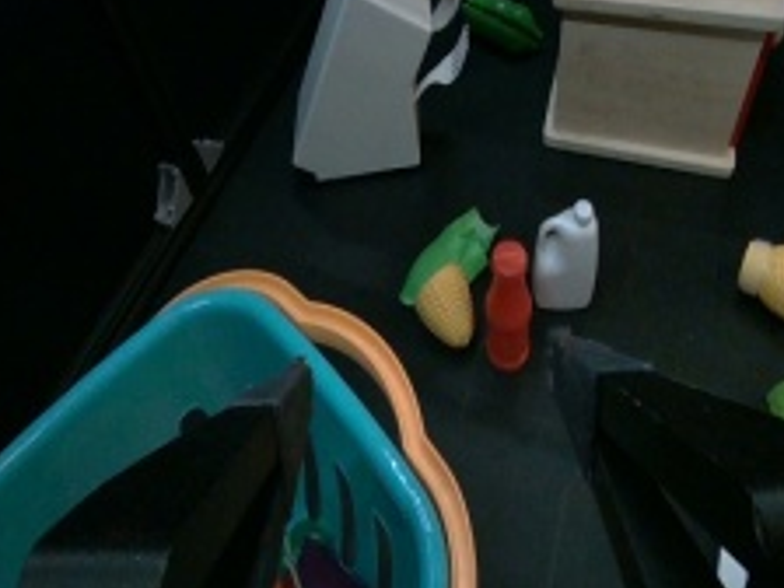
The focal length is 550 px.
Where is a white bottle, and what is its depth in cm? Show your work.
Position in the image: (565, 271)
Opposite edges: (537, 255), (596, 255)
Size in pixels = 596 − 537 = 59 px
Real size ≈ 3.4 cm
Depth = focal length × real size / size in pixels = 550 × 3.4 / 59 = 31.7 cm
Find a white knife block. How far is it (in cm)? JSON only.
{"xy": [355, 99], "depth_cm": 37.7}
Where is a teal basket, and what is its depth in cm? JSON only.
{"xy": [204, 351], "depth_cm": 23.1}
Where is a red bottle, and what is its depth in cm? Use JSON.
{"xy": [509, 299], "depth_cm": 29.0}
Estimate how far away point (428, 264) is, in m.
0.342
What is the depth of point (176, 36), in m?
0.364
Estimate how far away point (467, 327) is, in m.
0.321
